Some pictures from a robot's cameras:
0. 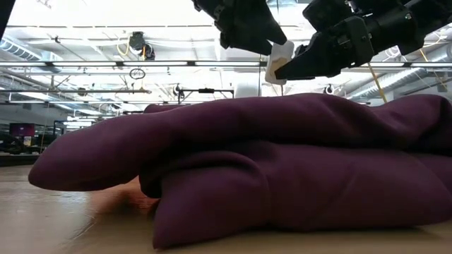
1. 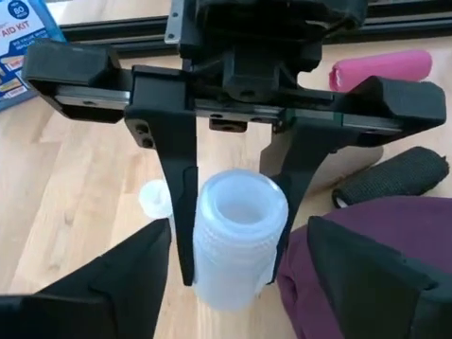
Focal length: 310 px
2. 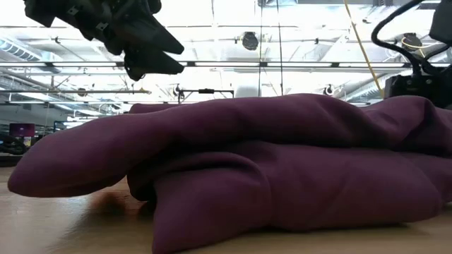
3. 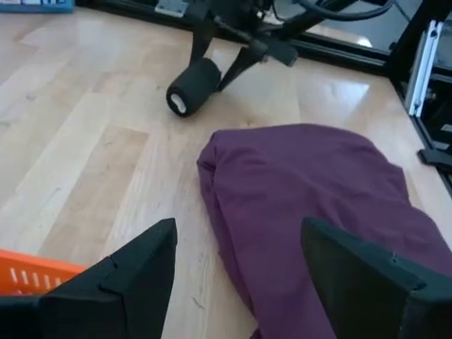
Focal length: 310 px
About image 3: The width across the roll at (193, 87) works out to 0.043 m.
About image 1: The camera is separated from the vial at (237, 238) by 0.100 m.
